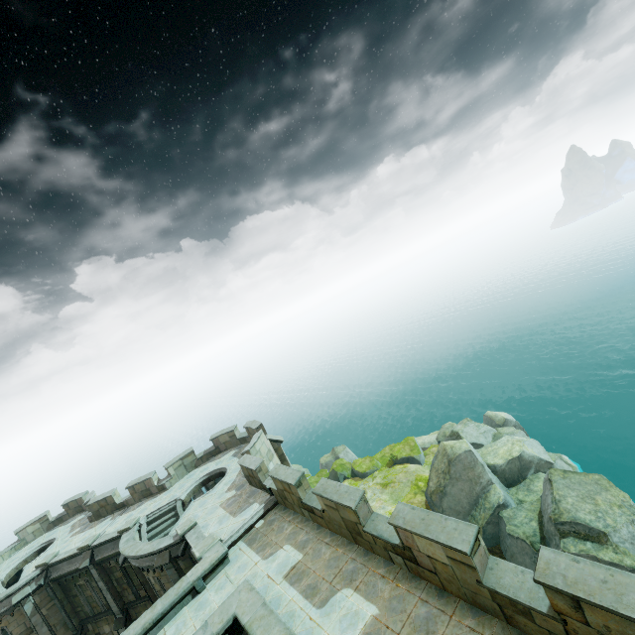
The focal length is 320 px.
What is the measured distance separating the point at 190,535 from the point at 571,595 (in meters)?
15.7

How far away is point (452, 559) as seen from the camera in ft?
23.9

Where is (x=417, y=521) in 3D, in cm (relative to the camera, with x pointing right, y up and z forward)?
(254, -519, 809)

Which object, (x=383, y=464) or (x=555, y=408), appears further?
(x=555, y=408)

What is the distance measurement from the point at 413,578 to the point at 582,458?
1624 inches

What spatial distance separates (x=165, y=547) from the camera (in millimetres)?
15711

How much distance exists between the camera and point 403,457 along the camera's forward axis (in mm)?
29344

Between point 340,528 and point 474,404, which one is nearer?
point 340,528

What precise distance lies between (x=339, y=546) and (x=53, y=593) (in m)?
22.2

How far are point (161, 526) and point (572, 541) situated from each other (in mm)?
22868

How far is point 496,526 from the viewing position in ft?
66.1

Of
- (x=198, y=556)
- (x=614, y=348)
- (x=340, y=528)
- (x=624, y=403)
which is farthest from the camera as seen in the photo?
(x=614, y=348)

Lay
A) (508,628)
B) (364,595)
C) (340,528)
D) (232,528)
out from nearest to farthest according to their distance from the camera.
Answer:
(508,628) → (364,595) → (340,528) → (232,528)

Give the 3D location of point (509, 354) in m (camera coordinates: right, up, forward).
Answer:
(47.20, -9.15, 78.06)

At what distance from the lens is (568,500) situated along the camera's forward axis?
17.0 meters

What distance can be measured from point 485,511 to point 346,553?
14.9m

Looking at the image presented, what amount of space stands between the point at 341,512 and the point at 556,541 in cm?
1383

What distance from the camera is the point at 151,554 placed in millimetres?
15883

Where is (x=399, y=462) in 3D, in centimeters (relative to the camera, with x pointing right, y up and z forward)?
(758, -1346, 2941)

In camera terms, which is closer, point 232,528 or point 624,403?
point 232,528

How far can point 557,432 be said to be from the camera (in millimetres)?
41375

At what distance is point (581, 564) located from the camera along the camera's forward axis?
552cm

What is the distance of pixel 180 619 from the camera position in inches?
444
